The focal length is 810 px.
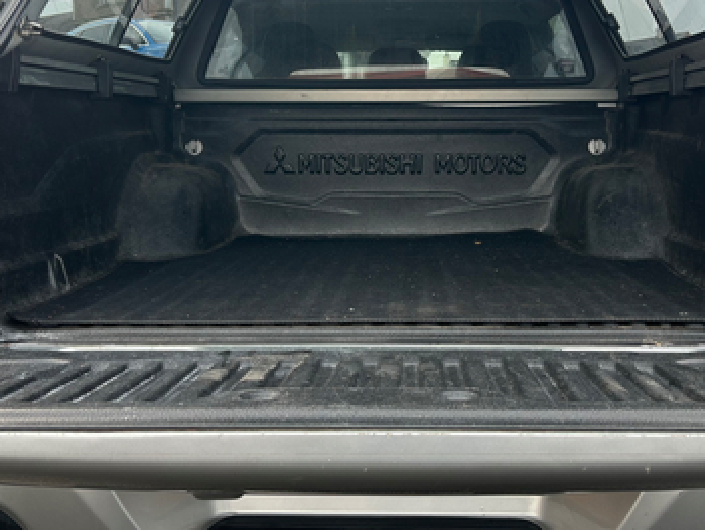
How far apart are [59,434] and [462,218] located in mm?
2428

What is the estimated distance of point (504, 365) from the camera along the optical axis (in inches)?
66.6

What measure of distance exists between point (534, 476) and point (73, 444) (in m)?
0.69

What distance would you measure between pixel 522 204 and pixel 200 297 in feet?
5.20

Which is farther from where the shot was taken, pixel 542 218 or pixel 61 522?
pixel 542 218

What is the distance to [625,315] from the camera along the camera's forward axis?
2.08 metres

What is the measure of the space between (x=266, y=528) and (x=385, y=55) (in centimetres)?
234

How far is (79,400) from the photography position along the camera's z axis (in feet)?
4.85

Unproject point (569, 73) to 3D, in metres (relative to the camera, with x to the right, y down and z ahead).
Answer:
(0.91, -0.81, 3.35)

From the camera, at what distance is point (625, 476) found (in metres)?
1.22

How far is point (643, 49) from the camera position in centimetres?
299

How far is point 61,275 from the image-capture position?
2393 mm

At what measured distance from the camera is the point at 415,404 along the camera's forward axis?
4.47 ft

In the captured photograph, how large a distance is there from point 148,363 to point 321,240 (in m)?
1.77

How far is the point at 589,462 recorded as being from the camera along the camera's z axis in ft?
3.99

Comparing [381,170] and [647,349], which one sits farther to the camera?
[381,170]

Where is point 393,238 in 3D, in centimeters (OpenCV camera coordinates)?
(18, -11, 343)

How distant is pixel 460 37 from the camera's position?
3408 millimetres

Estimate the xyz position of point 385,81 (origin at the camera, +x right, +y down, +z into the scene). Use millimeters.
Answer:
(140, -774, 3379)

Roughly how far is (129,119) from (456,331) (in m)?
1.77

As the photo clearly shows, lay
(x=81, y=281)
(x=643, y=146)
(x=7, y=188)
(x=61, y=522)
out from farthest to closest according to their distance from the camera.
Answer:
(x=643, y=146) → (x=81, y=281) → (x=7, y=188) → (x=61, y=522)

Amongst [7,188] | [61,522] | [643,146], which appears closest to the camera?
[61,522]
